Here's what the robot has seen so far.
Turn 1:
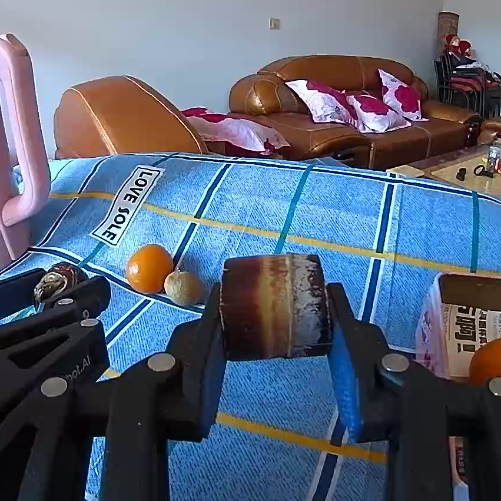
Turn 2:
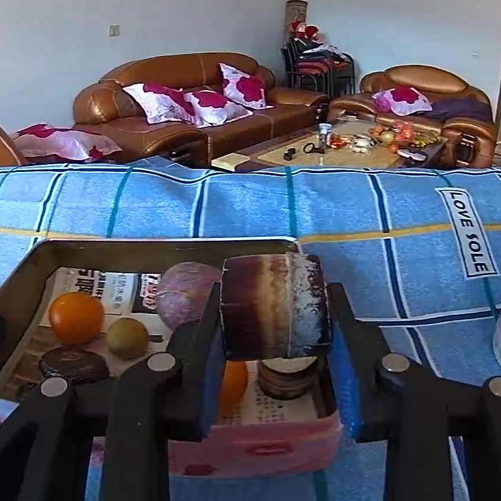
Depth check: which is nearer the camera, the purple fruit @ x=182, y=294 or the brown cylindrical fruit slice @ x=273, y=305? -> the brown cylindrical fruit slice
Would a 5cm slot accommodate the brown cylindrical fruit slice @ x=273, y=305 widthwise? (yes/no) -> yes
